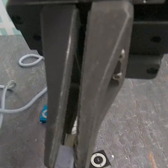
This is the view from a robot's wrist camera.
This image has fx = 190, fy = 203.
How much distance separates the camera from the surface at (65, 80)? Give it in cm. Roughly 10.0 centimeters from the viewpoint.
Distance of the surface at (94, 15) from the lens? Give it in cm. About 10.1 centimeters.
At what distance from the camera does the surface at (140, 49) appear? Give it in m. The camera is 0.140 meters from the surface at (140, 49).
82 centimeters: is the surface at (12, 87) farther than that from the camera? nope
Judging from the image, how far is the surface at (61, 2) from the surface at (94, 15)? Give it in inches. Around 0.8 inches.
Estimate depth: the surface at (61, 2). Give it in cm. Somewhere near 10.9 centimeters.
